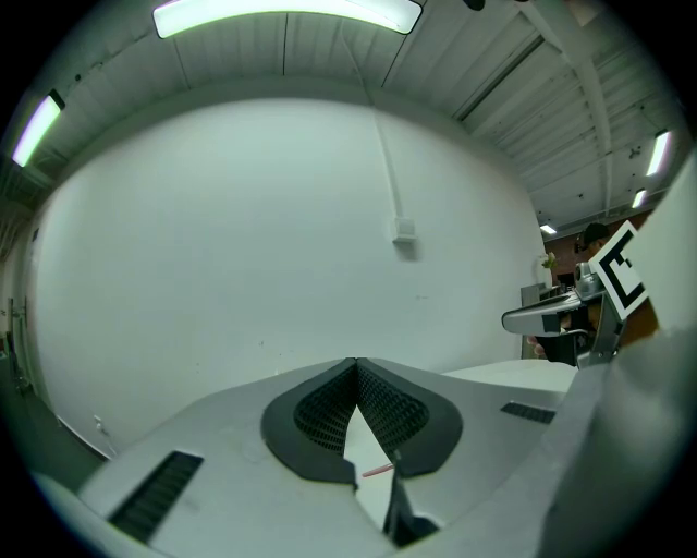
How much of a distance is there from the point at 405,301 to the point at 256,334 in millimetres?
510

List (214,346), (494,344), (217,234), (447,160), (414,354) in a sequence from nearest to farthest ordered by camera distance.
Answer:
1. (214,346)
2. (217,234)
3. (414,354)
4. (494,344)
5. (447,160)

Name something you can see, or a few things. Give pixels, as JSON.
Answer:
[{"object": "pink stick", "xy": [379, 470]}]

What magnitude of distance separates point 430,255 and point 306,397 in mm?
690

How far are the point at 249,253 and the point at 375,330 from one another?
1.565 feet

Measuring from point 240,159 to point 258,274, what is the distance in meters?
0.469

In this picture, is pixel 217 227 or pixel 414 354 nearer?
pixel 217 227

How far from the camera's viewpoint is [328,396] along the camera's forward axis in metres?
0.075

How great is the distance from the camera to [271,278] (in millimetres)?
472

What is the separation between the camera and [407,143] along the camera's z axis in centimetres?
71.0

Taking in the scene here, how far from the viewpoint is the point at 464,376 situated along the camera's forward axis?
1.593 feet

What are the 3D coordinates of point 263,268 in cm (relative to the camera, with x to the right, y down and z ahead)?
(-27.0, -3.0, 46.9)

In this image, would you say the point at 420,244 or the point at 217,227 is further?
the point at 420,244

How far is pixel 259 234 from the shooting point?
477 mm

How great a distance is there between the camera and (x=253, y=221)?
0.476 meters

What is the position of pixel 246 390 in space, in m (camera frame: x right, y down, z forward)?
(-0.050, 0.054, 0.062)

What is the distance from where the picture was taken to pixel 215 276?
425mm

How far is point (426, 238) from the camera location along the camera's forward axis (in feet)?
2.116
